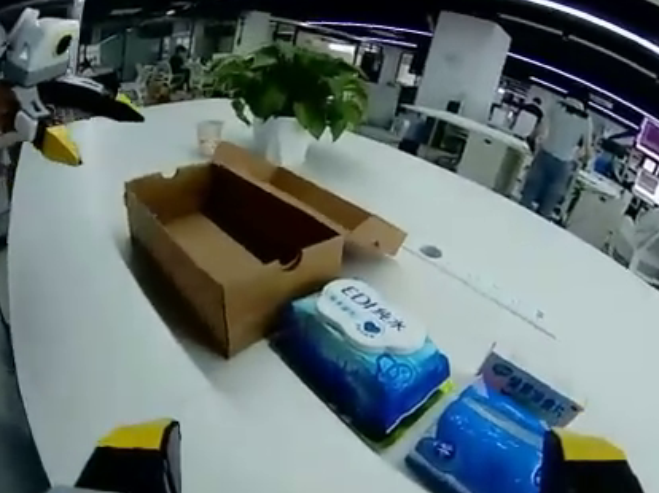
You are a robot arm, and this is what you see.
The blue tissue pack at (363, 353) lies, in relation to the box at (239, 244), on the right side of it in the image.
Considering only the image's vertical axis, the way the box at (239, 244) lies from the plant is down.
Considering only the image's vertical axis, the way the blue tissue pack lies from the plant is down.
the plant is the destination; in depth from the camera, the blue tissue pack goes farther
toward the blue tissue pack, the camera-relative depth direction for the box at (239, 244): closer
